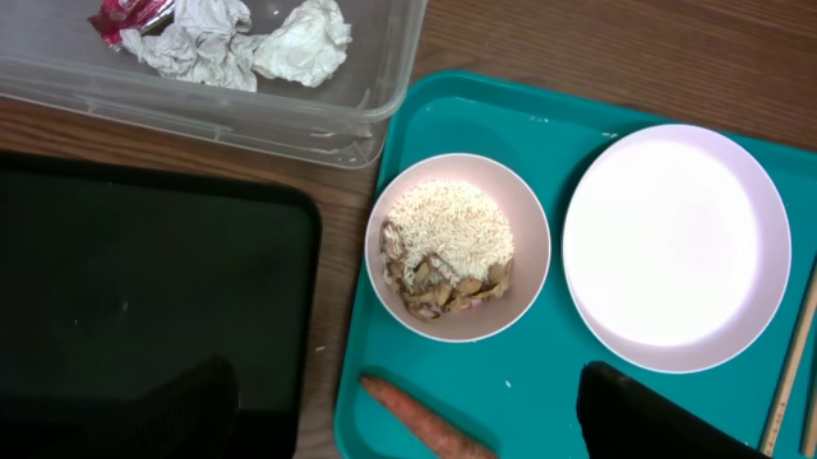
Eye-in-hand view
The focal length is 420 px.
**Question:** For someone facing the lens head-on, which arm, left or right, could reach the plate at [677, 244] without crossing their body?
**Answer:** Left.

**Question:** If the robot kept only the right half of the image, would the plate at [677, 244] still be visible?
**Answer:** Yes.

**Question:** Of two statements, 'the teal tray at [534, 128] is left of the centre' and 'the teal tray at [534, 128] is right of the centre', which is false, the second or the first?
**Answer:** The first.

